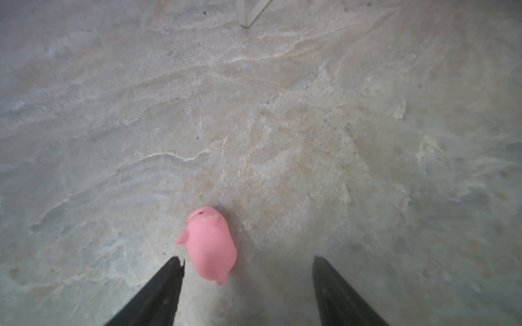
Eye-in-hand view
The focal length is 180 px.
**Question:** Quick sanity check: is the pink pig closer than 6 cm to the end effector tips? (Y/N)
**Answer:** Y

